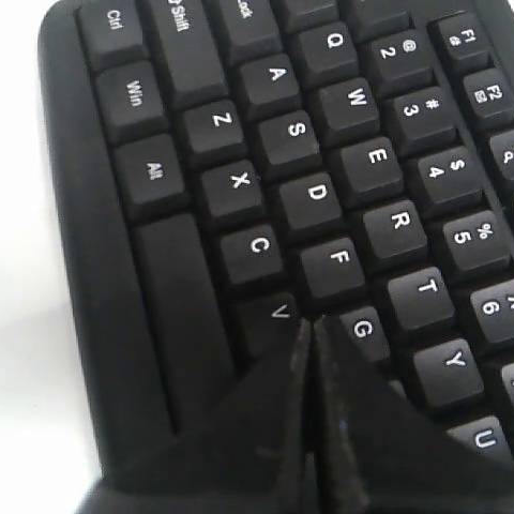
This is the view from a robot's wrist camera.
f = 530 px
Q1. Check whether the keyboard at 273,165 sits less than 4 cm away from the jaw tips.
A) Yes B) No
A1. B)

